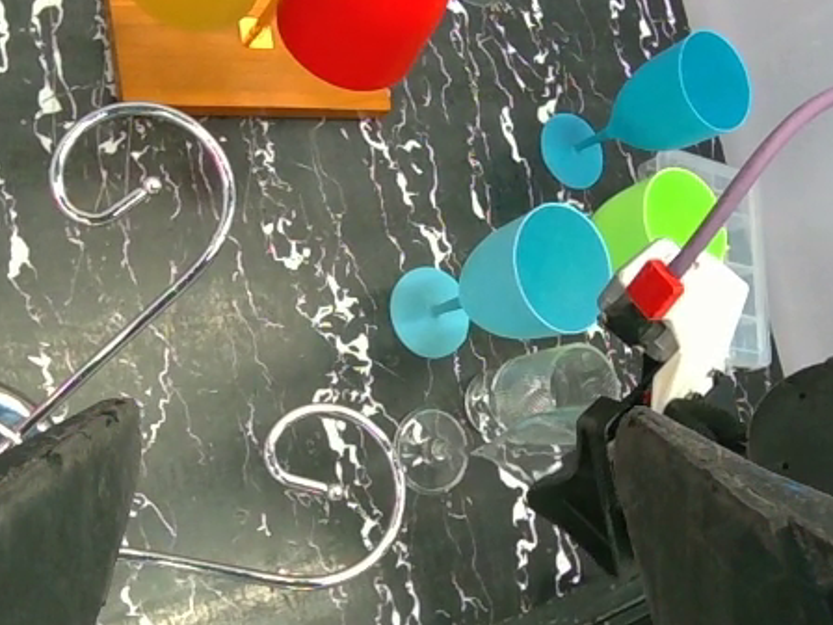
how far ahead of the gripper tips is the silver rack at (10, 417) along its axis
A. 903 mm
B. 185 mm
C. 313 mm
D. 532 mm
B
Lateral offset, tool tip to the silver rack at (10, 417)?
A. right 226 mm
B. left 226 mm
B
